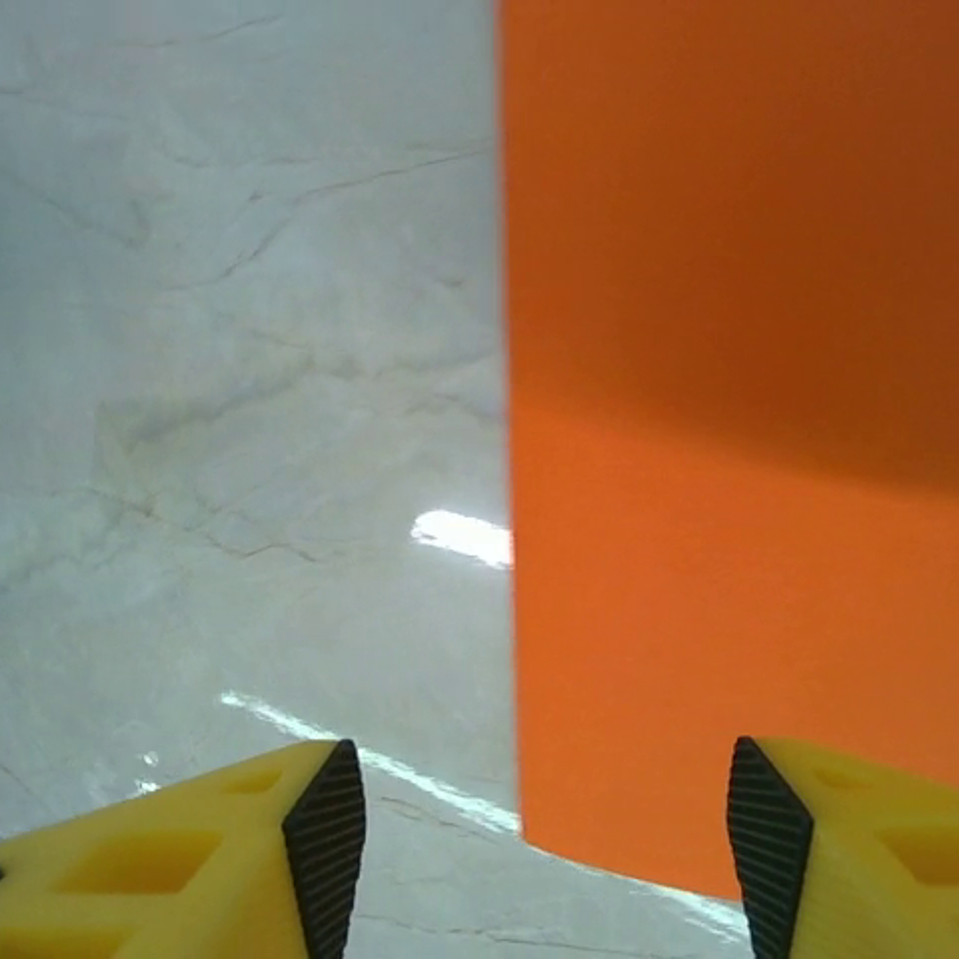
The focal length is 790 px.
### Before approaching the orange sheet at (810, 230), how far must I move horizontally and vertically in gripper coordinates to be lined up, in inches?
1.7 in to the right / 2.1 in up

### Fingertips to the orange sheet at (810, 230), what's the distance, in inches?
3.7 in

